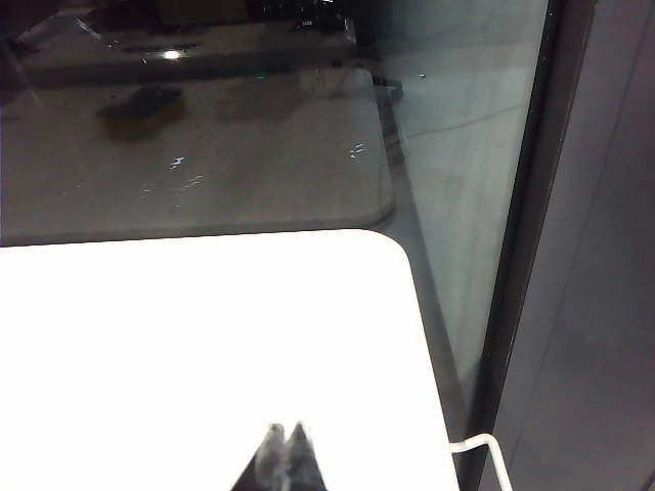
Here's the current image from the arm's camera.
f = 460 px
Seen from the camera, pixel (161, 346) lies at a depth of 32.4 cm.
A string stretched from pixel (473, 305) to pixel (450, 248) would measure 8.8 cm.
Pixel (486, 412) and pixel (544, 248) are 27.7 cm apart.
